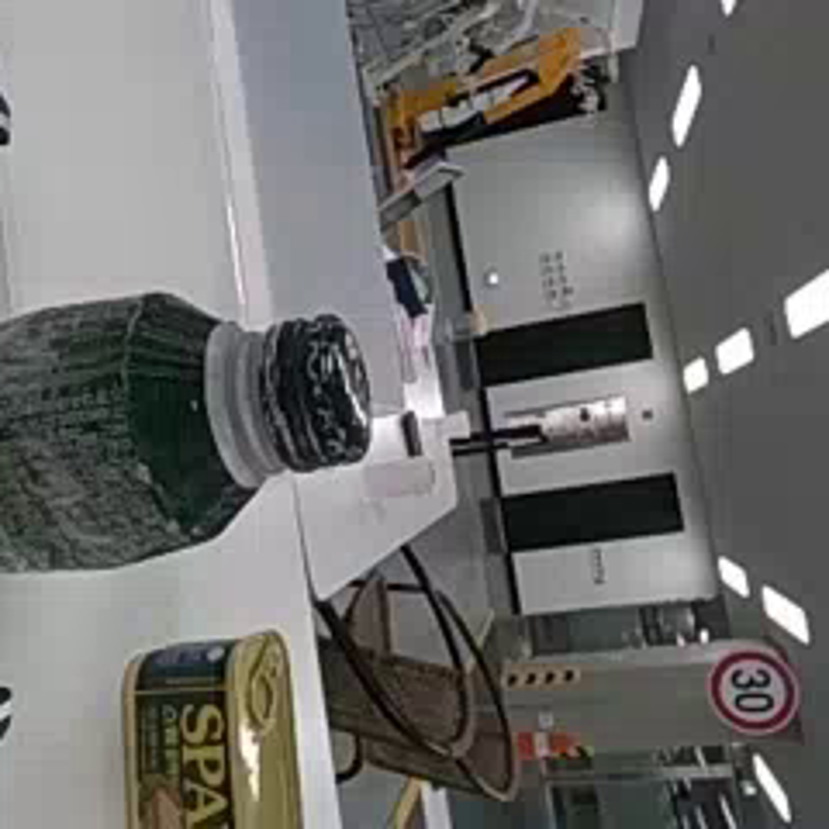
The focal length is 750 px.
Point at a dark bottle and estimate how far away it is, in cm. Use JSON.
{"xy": [60, 440], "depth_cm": 17.3}
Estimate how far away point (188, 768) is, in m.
0.284
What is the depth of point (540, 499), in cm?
875.4
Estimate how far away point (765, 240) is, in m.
5.666
